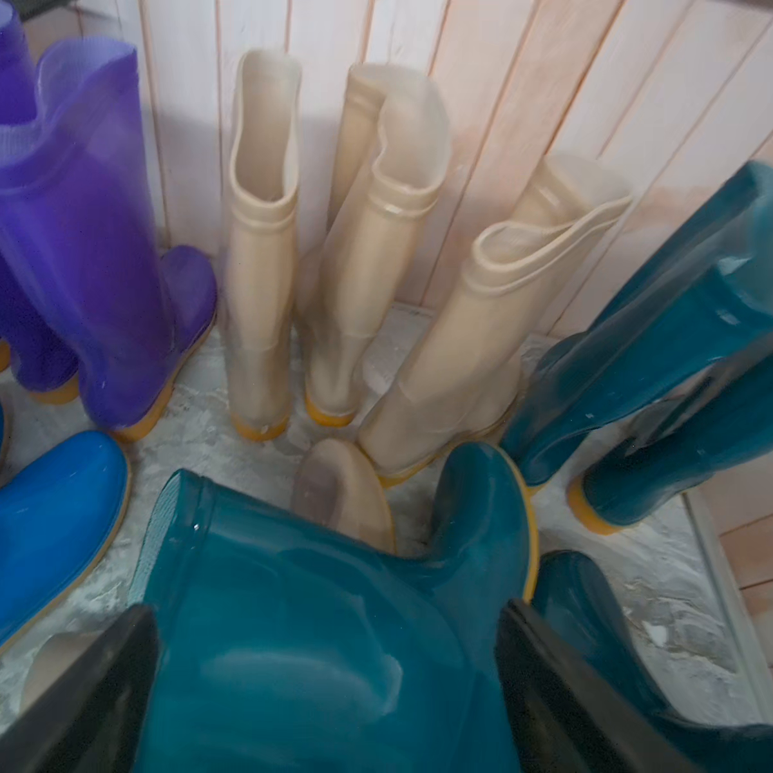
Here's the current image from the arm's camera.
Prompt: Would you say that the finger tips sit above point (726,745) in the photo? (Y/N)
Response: Y.

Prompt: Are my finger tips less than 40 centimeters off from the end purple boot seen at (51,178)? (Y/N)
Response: Y.

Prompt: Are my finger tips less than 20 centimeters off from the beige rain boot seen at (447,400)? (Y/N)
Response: N.

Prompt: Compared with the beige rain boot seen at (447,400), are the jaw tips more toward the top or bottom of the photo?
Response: Bottom.

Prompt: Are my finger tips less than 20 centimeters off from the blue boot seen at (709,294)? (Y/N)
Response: N.

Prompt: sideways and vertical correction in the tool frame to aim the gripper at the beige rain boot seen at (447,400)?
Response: Right by 8.3 centimeters and down by 6.4 centimeters.

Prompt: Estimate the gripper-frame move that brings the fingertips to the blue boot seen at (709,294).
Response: Right by 20.2 centimeters, up by 2.4 centimeters and forward by 16.5 centimeters.

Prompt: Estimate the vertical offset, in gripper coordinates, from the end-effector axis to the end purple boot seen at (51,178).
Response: Up by 7.6 centimeters.

